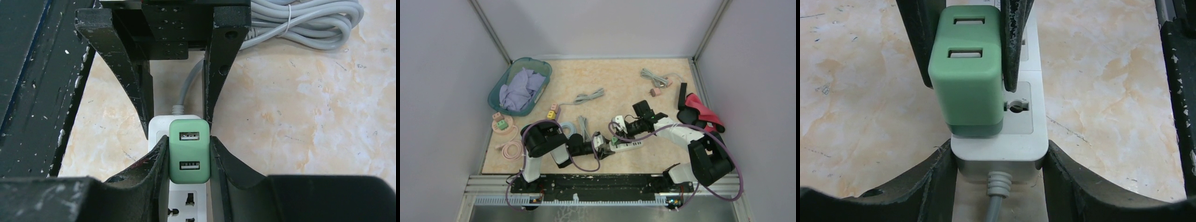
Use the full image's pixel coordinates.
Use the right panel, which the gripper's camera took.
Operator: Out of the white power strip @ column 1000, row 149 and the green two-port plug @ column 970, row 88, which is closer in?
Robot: The green two-port plug is nearer the lens.
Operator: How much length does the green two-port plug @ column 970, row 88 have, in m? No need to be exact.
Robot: 0.05 metres or so.
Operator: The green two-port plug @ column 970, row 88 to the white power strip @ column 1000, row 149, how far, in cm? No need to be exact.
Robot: Roughly 4 centimetres.
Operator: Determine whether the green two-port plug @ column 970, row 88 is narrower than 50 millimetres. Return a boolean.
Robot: true
